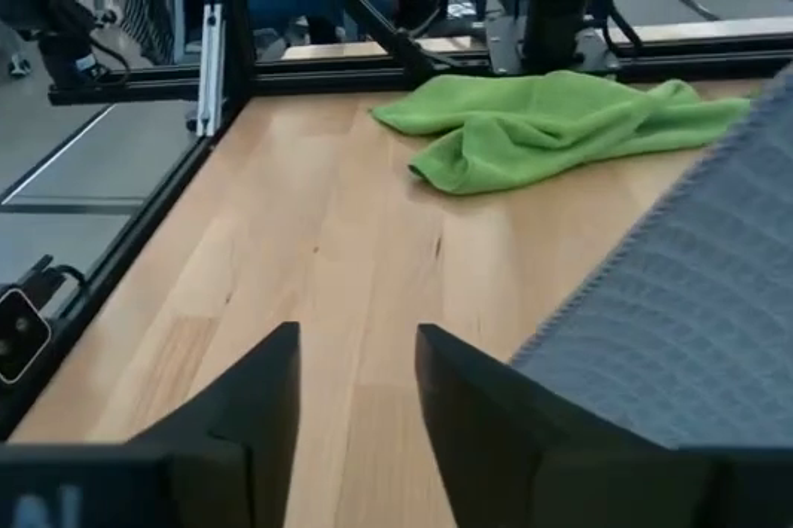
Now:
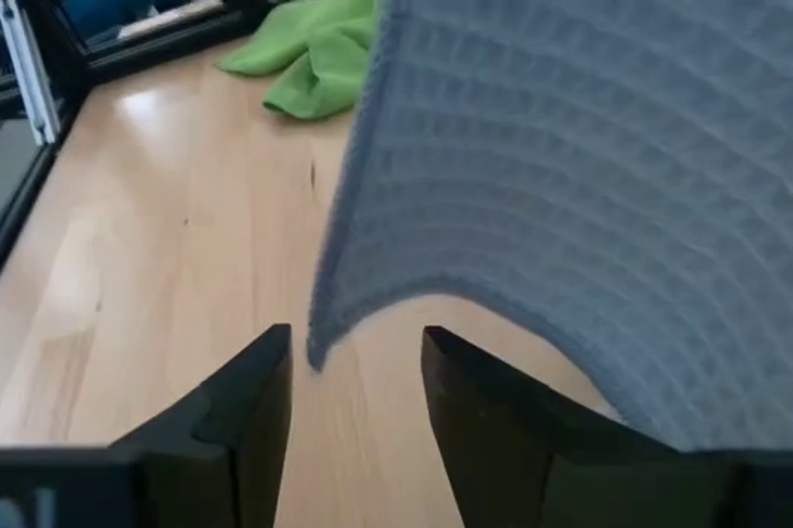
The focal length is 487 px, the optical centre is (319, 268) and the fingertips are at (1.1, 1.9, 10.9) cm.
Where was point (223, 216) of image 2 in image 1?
[349, 257]
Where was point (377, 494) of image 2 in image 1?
out of view
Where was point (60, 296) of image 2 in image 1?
[195, 279]
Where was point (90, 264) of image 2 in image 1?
[225, 259]
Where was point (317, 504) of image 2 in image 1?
out of view
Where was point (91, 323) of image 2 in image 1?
[218, 312]
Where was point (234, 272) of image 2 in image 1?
[350, 310]
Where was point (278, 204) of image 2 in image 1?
[401, 263]
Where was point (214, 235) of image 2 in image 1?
[338, 271]
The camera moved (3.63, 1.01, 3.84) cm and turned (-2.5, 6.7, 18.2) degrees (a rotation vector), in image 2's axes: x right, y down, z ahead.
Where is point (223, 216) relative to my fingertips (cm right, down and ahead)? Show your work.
In image 1: (349, 257)
Lens distortion: small
With the camera's turn undone = (349, 257) rotated by (2.5, -6.7, -18.2) degrees = (285, 236)
Parallax in x = 285 - 223 = 62 px
Pixels from centre = 285 - 319 = -34 px
Depth = (focal length * move right - pixels from centre * move ahead) / parallax = (487 * 3.63 - (-34) * 3.84) / 62 = (1767.81 - (-130.56)) / 62 = 1898.37 / 62 = 30.6 cm
Right of the camera = (x - centre x) * depth / focal length = (223 - 319) * 30.6 / 487 = -6.0 cm
Down from the camera = (y - centre y) * depth / focal length = (216 - 268) * 30.6 / 487 = -3.3 cm
Offset = (right, down, depth) - fingertips = (-6.0, -3.3, 30.6) - (1.1, 1.9, 10.9) = (-7.1, -5.2, 19.7) cm
Would the fingertips close on that exact spot? no
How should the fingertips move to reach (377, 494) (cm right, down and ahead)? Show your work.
In image 1: out of view, so can't triangulate
Estimated depth ≈ 17.1 cm
Right of the camera = (x - centre x) * depth / focal length = (377 - 319) * 17.1 / 487 = 2.0 cm
Down from the camera = (y - centre y) * depth / focal length = (494 - 268) * 17.1 / 487 = 7.9 cm
Offset = (right, down, depth) - fingertips = (2.0, 7.9, 17.1) - (1.1, 1.9, 10.9) = (0.9, 6.0, 6.2) cm
Would the fingertips close on that exact spot? no
